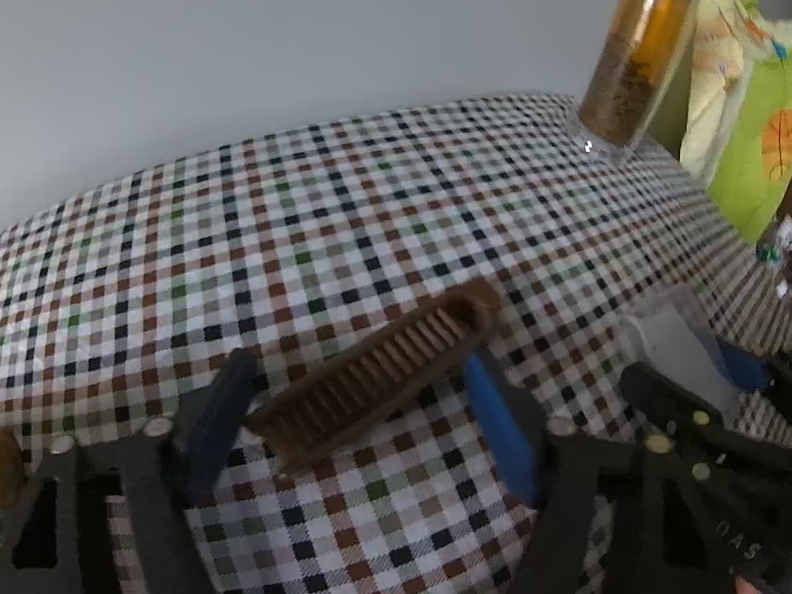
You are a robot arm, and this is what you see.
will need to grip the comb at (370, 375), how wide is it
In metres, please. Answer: About 0.024 m.
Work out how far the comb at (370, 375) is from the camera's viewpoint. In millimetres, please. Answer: I'd estimate 102 mm.
